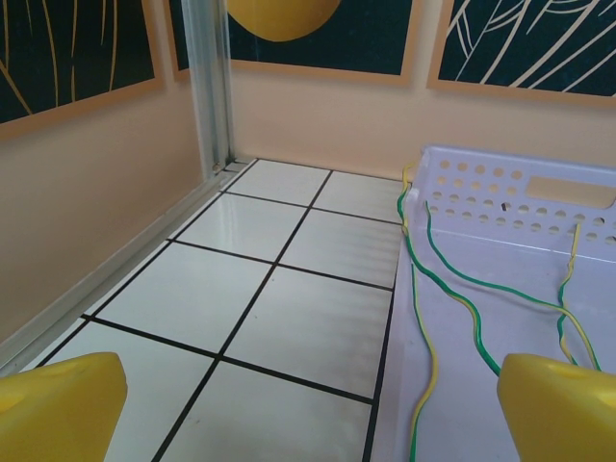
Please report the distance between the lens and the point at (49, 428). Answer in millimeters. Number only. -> 70
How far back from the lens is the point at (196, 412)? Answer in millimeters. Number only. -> 208
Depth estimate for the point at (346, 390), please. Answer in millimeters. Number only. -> 222
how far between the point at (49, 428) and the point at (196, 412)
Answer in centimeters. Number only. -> 15.2
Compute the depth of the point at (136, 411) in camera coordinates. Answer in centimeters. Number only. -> 20.7
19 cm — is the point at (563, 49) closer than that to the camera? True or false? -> False
